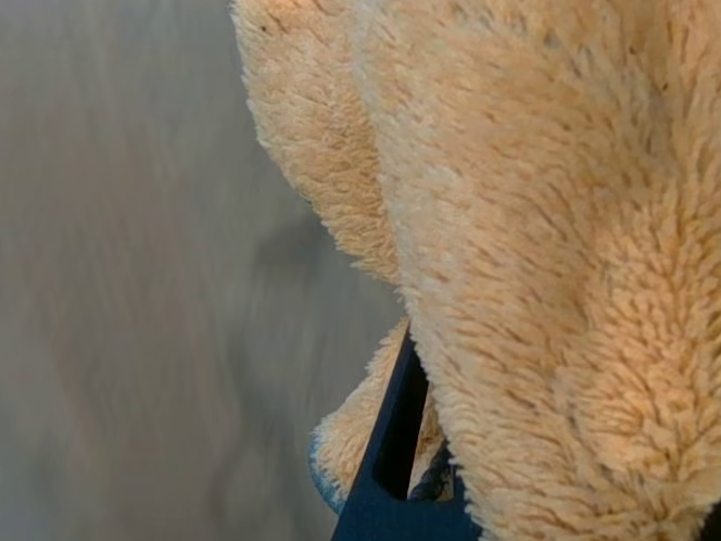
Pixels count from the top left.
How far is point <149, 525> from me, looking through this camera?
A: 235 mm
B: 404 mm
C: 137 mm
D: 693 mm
B: 404 mm
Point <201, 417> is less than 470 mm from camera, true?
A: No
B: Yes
B: Yes
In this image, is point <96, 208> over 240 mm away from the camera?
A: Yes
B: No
A: Yes
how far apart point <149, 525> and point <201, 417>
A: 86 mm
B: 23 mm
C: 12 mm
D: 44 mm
A: 86 mm
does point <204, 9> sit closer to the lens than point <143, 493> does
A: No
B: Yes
B: Yes
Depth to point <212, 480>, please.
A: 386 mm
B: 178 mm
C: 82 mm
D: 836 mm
A: 386 mm
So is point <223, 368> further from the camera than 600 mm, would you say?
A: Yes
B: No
B: No
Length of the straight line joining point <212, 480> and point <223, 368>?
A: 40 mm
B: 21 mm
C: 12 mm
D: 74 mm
D: 74 mm
